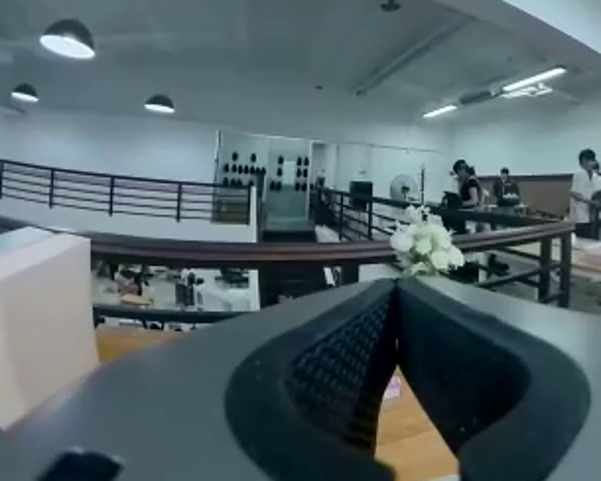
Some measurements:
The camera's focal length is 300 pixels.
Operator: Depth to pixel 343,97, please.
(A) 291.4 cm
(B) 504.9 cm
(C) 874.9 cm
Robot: (B) 504.9 cm
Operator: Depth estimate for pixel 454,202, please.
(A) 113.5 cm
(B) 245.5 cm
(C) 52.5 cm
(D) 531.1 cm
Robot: (B) 245.5 cm
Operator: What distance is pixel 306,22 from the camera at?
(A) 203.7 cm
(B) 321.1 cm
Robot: (B) 321.1 cm
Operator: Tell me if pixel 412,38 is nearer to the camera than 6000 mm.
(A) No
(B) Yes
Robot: (B) Yes
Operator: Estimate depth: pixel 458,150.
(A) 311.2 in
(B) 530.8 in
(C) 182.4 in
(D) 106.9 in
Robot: (C) 182.4 in
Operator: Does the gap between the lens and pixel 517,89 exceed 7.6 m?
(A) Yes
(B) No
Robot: (B) No
